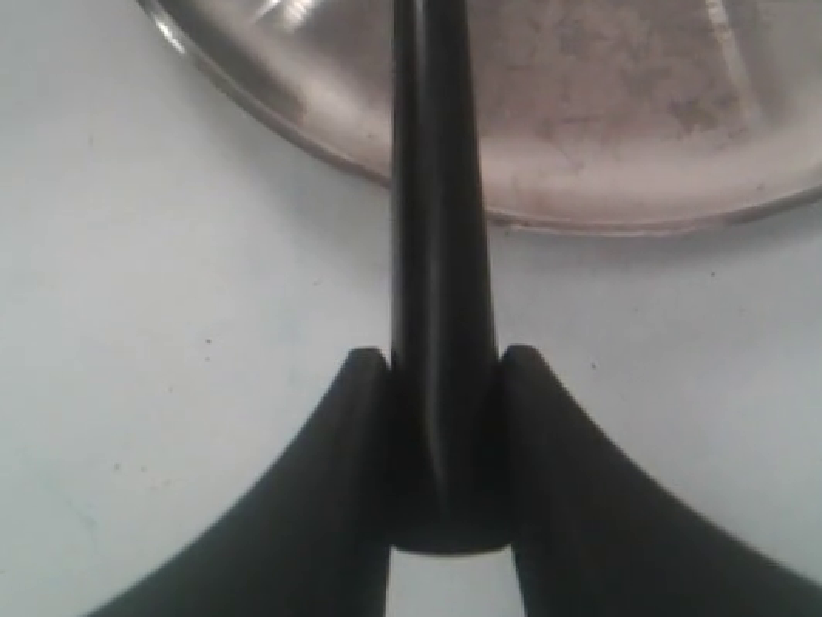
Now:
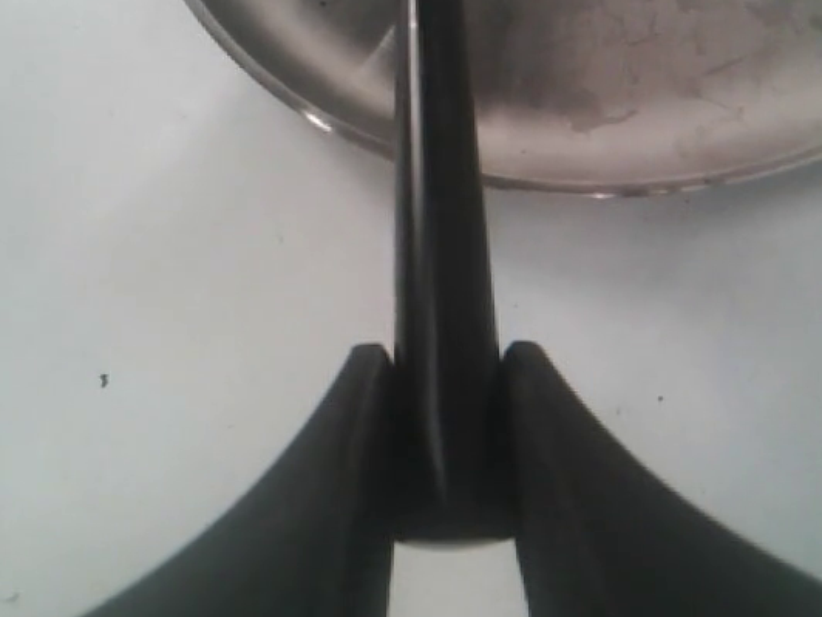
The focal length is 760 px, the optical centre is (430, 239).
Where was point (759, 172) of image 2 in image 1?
[576, 230]
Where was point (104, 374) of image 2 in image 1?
out of view
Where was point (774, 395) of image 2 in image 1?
hidden
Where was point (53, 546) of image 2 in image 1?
out of view
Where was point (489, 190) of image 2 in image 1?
[324, 162]
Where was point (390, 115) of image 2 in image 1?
[246, 51]
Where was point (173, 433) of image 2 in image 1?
out of view
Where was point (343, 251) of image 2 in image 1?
[154, 174]
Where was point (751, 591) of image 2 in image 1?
on the gripper
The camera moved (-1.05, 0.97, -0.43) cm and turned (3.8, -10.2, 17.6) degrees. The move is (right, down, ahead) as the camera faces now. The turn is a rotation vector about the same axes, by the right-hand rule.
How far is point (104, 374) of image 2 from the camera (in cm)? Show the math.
In image 1: out of view, so can't triangulate
Depth ≈ 20.7 cm
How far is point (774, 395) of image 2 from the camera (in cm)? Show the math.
In image 1: hidden, so can't triangulate
Depth ≈ 17.3 cm
